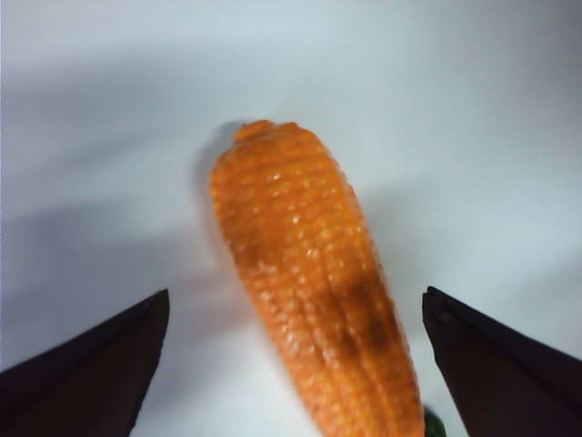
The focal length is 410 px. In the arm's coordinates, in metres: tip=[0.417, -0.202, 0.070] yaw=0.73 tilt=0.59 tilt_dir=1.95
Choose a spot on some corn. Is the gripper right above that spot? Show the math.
Corn: at (310, 291)
Spot straight below the gripper: (297, 302)
Error right in the picture: about 0.003 m
Error up in the picture: about 0.003 m
Picture right, in the arm's axes = (cos(yaw), sin(yaw)) = (cos(0.73), sin(0.73)) = (0.745, 0.667)
Picture up, in the arm's axes = (-sin(yaw), cos(yaw)) = (-0.667, 0.745)
Move = error right * picture right + error up * picture up = 0.003 * (0.745, 0.667) + 0.003 * (-0.667, 0.745) = (0.000, 0.004) m
Goal = tip + move = (0.417, -0.202) + (0.000, 0.004) = (0.417, -0.198) m
Distance to move = sqrt(0.000^2 + 0.004^2) = 0.004 m
Lined up (within 0.02 m)? 0.004 < 0.02, so yes
